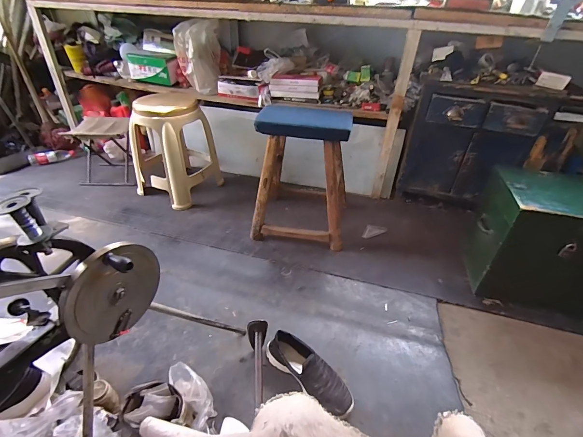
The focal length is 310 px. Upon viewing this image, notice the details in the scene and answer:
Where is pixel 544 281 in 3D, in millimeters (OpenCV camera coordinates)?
(775, 194, 947)

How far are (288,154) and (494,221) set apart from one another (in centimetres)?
84.4

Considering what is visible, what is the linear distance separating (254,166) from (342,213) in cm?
49.4

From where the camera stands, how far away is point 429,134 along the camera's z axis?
1252 millimetres

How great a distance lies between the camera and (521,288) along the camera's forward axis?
987mm

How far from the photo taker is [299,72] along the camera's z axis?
136.8 centimetres

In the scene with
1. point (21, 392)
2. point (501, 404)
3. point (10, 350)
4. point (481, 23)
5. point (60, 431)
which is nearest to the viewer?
point (10, 350)

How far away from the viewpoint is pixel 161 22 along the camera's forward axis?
1.34 metres

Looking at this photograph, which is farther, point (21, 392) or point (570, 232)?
point (570, 232)

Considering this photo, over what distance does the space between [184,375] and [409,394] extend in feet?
1.85

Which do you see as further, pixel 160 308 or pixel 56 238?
pixel 160 308

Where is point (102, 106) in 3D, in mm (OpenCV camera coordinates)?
(-916, -540, 1496)

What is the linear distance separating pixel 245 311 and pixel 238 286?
0.327ft

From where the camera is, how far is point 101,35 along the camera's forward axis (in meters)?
1.45

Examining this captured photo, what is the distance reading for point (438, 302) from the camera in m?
1.03

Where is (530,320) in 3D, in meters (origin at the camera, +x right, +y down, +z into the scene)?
(0.768, 0.329, 0.993)

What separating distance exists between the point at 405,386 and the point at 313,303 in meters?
0.34

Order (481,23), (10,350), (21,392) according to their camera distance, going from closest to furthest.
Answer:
(10,350) → (21,392) → (481,23)

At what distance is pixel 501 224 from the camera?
3.088 ft

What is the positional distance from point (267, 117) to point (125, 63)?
0.80 meters

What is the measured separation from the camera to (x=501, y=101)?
43.50 inches

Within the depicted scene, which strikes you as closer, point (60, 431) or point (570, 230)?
point (60, 431)

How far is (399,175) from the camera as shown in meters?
1.41
